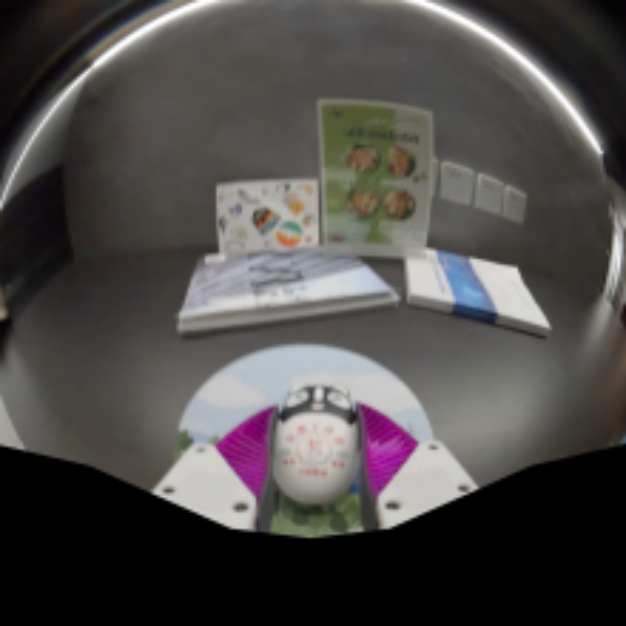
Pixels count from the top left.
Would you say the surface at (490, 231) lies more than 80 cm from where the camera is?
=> Nope
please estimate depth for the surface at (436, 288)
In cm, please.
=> 36.0 cm
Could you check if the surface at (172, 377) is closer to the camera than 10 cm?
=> Nope
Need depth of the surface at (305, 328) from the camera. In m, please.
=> 0.311 m
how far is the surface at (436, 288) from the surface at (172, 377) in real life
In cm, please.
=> 38.6 cm
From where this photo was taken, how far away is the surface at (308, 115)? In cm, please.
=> 39.0 cm
